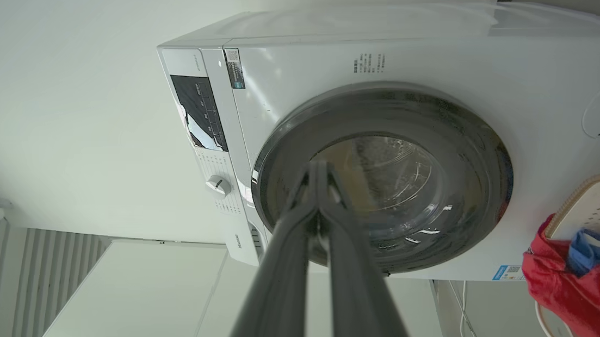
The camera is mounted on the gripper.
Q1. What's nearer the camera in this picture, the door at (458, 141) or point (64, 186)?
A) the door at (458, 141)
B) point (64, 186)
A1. A

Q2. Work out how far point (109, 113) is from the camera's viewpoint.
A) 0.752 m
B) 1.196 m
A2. B

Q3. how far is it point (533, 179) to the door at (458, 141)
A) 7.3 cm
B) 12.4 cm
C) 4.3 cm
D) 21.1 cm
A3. D

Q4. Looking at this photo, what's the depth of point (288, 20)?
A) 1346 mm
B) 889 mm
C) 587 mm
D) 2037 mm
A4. C

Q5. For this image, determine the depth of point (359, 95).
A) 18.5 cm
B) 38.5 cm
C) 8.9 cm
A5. B

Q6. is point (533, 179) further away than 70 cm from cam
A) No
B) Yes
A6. A

